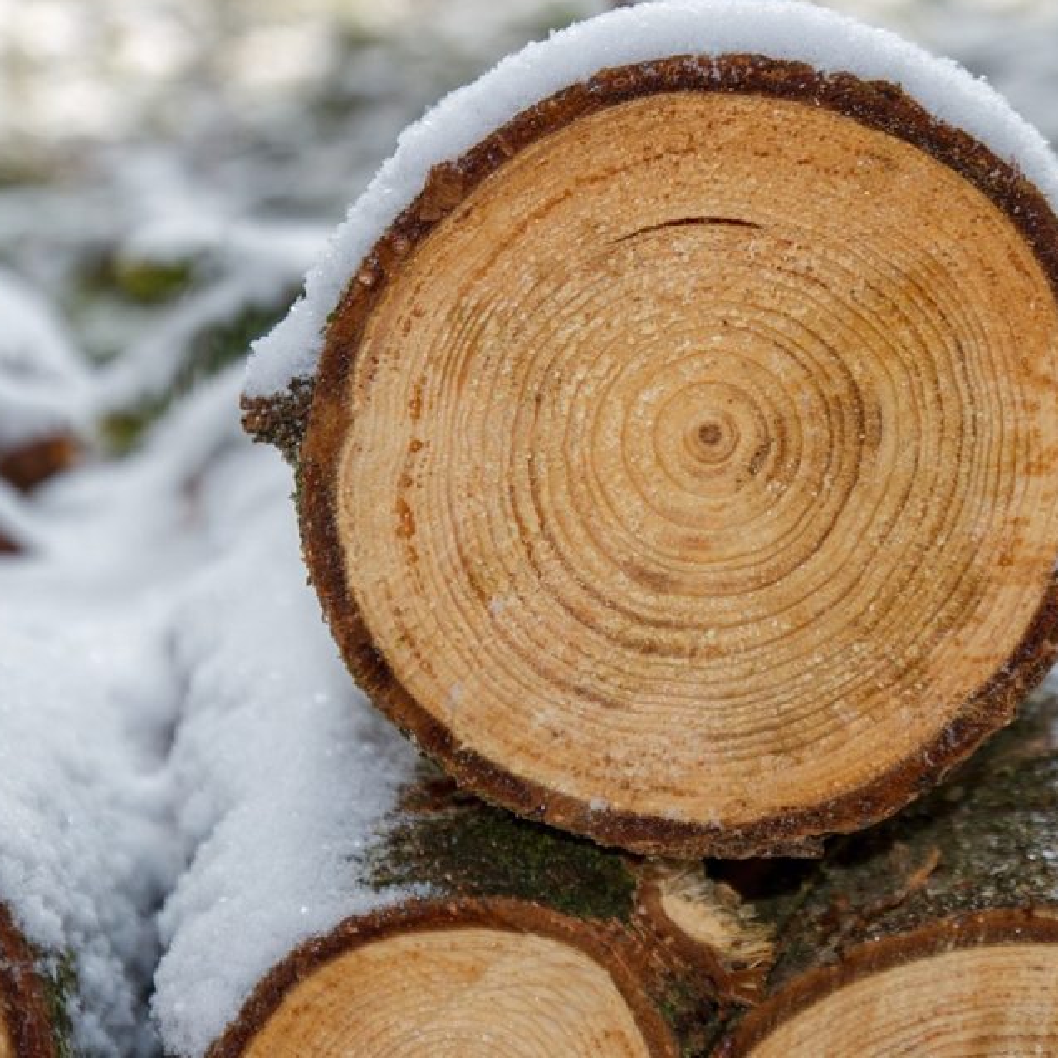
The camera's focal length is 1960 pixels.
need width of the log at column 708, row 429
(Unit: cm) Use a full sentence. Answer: To fit around the log at column 708, row 429, the fingers should spread 22.0 cm.
